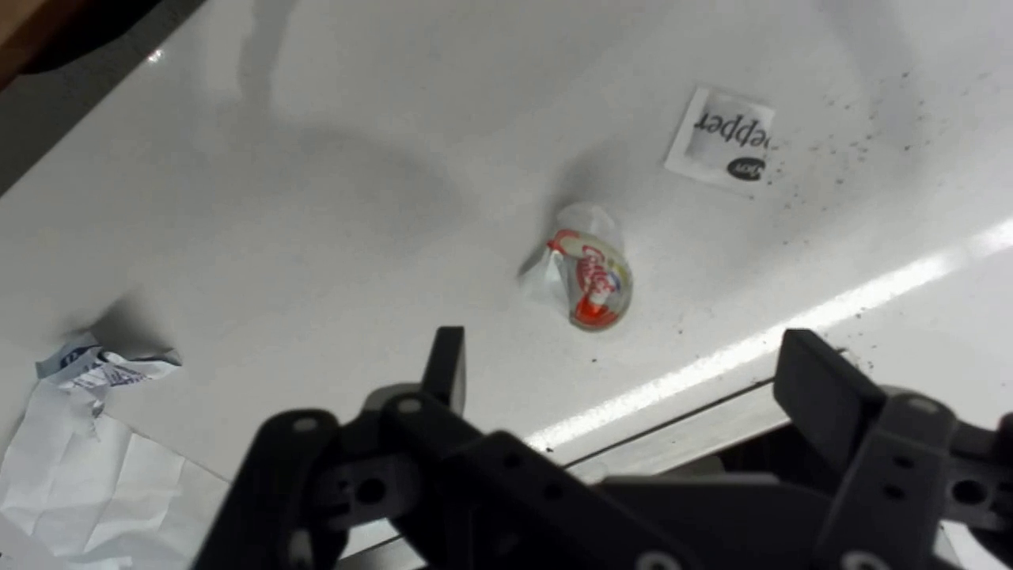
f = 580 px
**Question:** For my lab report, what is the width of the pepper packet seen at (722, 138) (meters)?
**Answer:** 0.028 m.

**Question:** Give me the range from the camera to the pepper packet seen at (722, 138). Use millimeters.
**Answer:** 175 mm.

